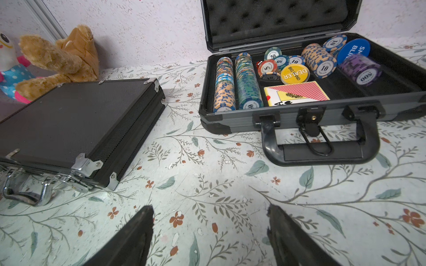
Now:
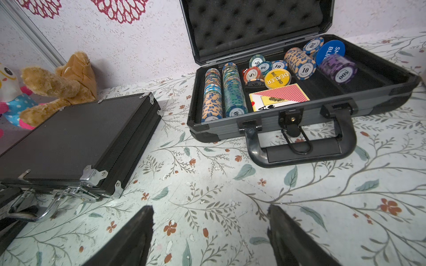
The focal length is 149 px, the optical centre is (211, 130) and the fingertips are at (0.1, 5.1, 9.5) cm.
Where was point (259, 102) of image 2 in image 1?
[275, 97]
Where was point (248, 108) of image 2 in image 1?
[264, 102]
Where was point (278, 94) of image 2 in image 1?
[296, 90]
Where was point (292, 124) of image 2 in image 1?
[311, 122]
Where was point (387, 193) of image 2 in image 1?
[409, 204]
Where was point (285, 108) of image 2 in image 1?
[307, 106]
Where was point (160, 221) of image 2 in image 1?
[165, 212]
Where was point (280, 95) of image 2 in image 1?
[297, 92]
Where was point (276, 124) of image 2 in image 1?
[293, 122]
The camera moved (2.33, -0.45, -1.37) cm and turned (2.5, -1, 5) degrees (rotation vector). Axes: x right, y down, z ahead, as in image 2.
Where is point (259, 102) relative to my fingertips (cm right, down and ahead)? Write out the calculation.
Same point in image 1: (275, 97)
Lens distortion: small
Corrected for the turn = (275, 97) rotated by (-2.5, 1, -5) degrees = (275, 98)
Disparity in x = 275 - 259 = 16 px
Pixels from centre = 275 - 211 = 64 px
Depth = (focal length * move right - pixels from centre * move ahead) / disparity = (149 * 2.33 - 64 * (-1.37)) / 16 = (347.17 - (-87.68)) / 16 = 434.85 / 16 = 27.2 cm
Right of the camera ≈ 8.8 cm
Down from the camera ≈ -4.7 cm
Offset = (right, down, depth) - fingertips = (8.8, -4.7, 27.2) - (0.1, 5.1, 9.5) = (8.7, -9.8, 17.7) cm
Between the fingers? no
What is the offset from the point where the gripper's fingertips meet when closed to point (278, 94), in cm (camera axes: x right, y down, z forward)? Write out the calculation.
Same point in image 1: (296, 90)
Lens distortion: small
Corrected for the turn = (296, 90) rotated by (-2.5, 1, -5) degrees = (295, 89)
Disparity in x = 295 - 278 = 17 px
Pixels from centre = 295 - 211 = 84 px
Depth = (focal length * move right - pixels from centre * move ahead) / disparity = (149 * 2.33 - 84 * (-1.37)) / 17 = (347.17 - (-115.08)) / 17 = 462.25 / 17 = 27.2 cm
Right of the camera ≈ 12.3 cm
Down from the camera ≈ -6.1 cm
Offset = (right, down, depth) - fingertips = (12.3, -6.1, 27.2) - (0.1, 5.1, 9.5) = (12.2, -11.2, 17.7) cm
Between the fingers? no
